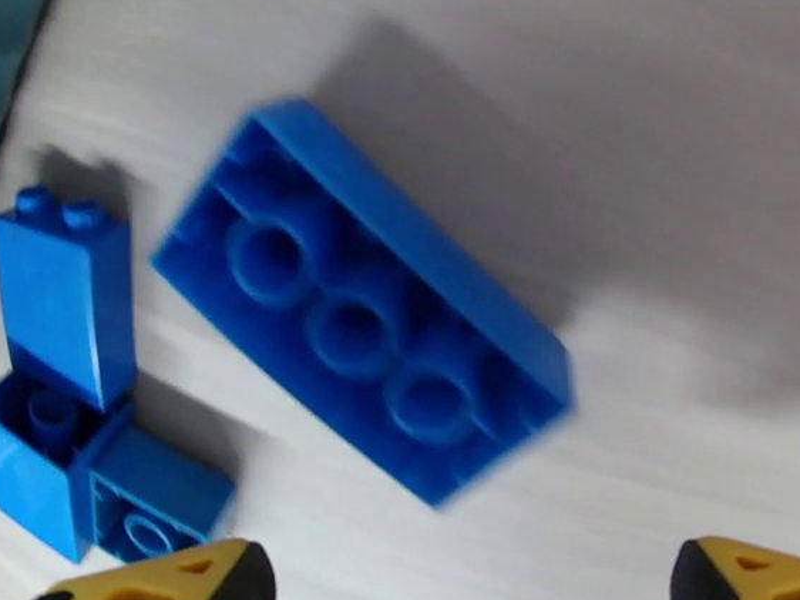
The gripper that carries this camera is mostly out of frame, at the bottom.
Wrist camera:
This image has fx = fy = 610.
Input: I need to know whether the long blue brick at x=358, y=304 is less than 1 in from the hand's fingertips.
Output: Nope
